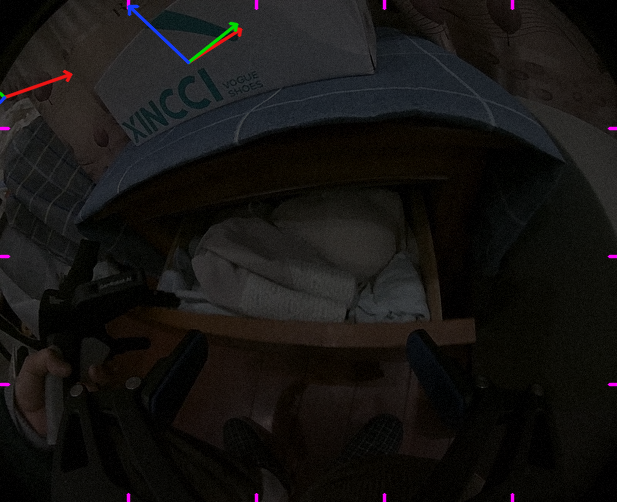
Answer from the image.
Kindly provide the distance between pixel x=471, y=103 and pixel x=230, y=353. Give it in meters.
0.650 meters
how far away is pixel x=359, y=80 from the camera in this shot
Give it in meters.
0.113 meters
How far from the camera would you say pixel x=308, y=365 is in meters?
0.505 meters
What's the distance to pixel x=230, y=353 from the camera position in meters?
0.570 meters
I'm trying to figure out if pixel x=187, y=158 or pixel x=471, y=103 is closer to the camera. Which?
pixel x=471, y=103
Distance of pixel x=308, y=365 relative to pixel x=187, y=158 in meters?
0.492 meters
